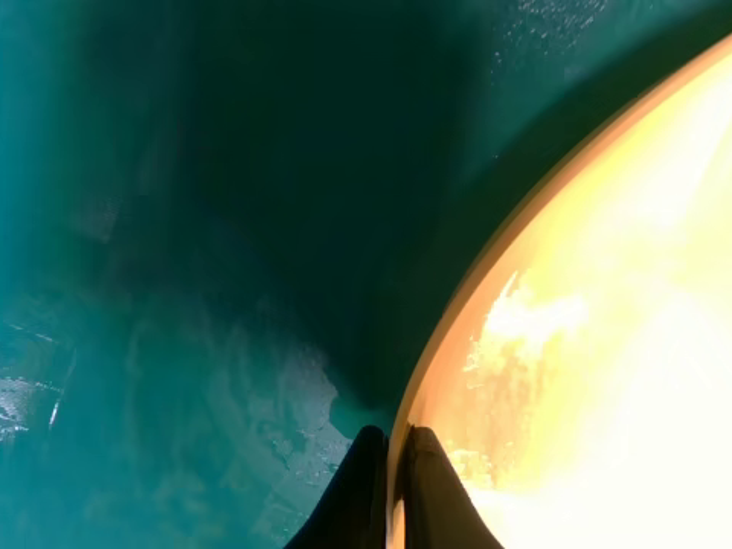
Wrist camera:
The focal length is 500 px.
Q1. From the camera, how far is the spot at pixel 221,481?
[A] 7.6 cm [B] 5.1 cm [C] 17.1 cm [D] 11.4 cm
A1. D

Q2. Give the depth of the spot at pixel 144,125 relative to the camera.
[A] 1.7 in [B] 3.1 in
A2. B

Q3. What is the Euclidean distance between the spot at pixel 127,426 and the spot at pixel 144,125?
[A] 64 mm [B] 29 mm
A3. A

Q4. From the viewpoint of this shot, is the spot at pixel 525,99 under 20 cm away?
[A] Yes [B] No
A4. A

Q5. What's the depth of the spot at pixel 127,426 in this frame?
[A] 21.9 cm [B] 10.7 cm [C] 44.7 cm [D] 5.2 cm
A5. B

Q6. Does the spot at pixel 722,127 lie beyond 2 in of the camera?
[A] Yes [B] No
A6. A

